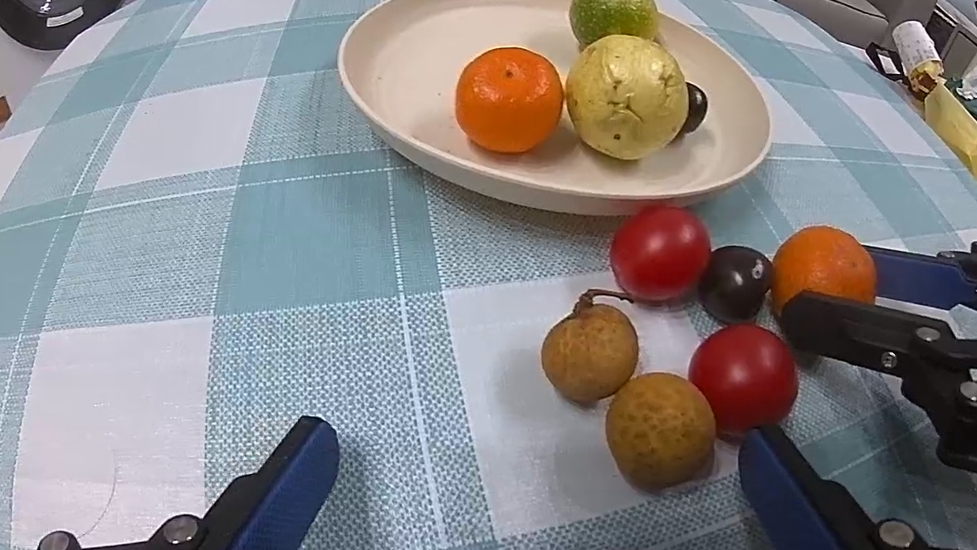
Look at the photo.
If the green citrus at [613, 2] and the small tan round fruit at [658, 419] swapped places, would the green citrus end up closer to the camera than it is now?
yes

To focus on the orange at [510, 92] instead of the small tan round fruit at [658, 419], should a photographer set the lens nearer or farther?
farther

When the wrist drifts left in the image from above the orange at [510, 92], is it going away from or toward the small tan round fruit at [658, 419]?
away from

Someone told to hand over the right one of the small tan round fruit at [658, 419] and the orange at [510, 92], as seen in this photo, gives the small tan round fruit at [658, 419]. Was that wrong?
no

